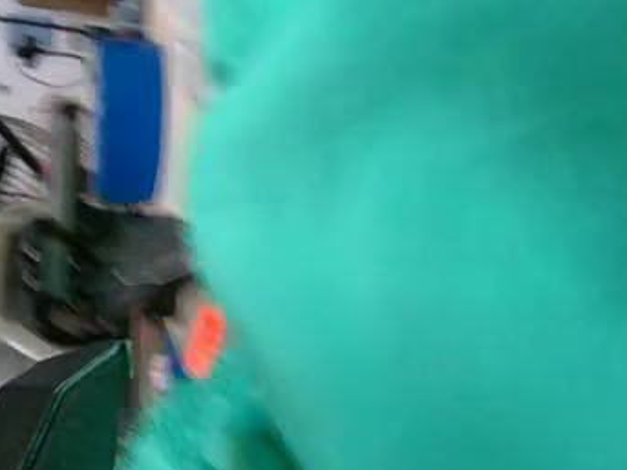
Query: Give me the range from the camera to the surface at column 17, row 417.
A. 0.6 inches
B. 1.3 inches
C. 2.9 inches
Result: C
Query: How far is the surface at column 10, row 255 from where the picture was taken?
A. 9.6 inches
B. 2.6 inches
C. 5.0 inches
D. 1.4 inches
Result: A
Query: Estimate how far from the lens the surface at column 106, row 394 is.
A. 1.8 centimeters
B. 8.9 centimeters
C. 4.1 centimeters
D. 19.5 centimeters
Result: B
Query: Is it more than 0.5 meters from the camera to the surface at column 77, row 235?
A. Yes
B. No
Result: B
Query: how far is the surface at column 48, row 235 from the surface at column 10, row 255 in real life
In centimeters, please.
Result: 1.6 centimeters
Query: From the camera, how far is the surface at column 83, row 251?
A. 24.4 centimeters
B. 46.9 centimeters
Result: A
